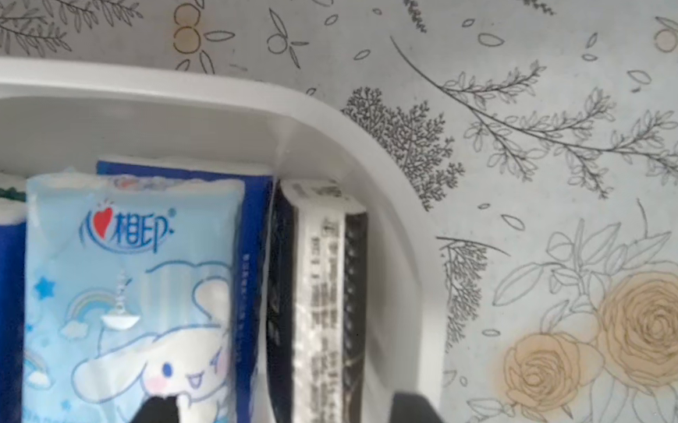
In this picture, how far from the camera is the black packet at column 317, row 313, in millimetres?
~138mm

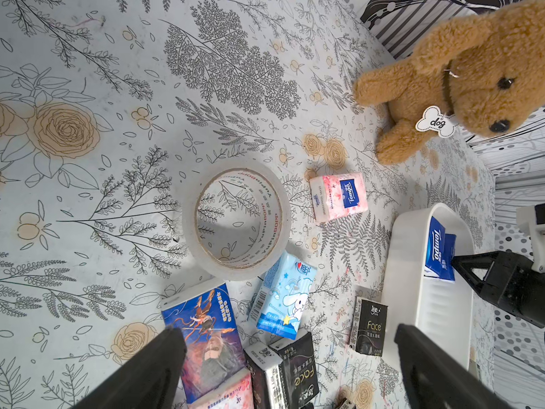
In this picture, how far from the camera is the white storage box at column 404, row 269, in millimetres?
~316mm

